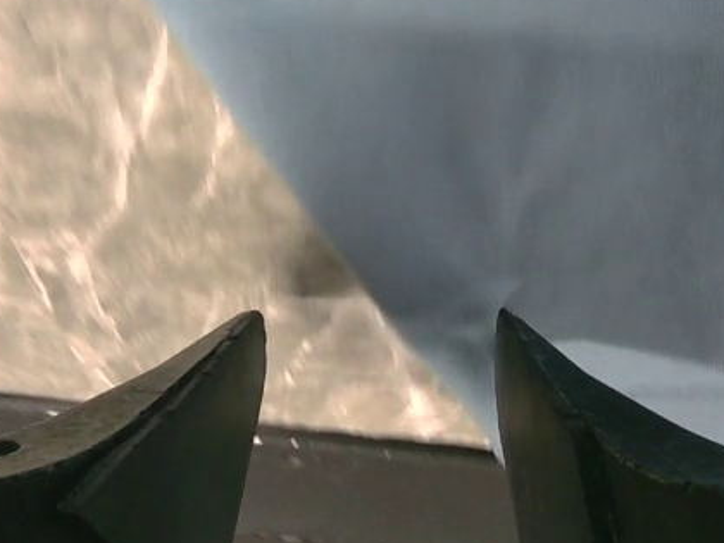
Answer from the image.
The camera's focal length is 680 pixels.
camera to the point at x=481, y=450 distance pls 0.200 m
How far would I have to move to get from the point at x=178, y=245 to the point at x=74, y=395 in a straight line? 0.085 m
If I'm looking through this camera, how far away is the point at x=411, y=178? 0.131 m
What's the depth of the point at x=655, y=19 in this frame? 0.101 m
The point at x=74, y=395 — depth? 0.213 m
